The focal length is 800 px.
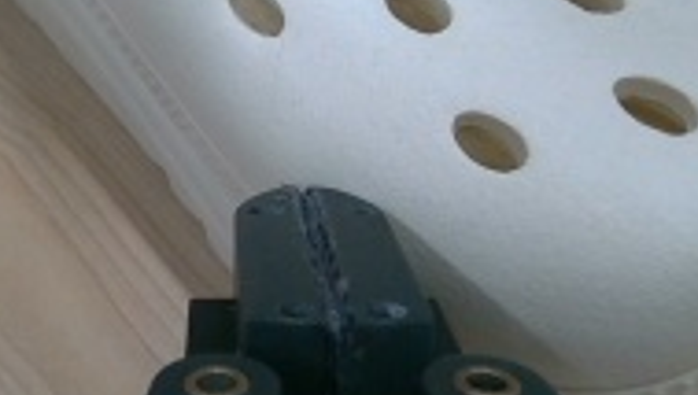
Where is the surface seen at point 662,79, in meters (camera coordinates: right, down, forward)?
(0.038, -0.015, 0.105)

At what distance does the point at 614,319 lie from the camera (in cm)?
9.4

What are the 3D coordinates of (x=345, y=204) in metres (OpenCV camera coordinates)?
(-0.001, 0.001, 0.099)

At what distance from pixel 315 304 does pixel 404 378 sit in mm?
11

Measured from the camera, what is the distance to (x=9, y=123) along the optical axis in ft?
0.592

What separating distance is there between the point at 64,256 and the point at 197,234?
29 mm

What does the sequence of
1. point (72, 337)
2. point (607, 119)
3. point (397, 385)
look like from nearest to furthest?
point (397, 385), point (607, 119), point (72, 337)

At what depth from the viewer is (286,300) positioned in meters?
0.081

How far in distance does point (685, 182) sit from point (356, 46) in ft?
0.140

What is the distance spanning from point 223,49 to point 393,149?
0.029m

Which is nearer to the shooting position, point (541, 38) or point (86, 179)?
point (541, 38)

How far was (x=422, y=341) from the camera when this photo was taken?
79 mm

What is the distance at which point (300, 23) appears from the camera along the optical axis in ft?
0.361

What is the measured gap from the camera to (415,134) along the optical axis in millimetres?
100

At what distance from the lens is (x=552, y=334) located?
9.5cm

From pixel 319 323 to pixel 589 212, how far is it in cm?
3.5

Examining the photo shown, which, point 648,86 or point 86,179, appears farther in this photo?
point 86,179

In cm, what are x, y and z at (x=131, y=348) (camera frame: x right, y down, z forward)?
(-4.3, 3.0, 15.2)

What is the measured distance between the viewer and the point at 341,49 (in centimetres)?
10.7

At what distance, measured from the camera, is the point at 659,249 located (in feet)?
0.308

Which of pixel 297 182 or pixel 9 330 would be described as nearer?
pixel 297 182

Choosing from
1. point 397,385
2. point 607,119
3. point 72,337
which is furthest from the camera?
point 72,337

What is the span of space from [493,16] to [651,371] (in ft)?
0.161
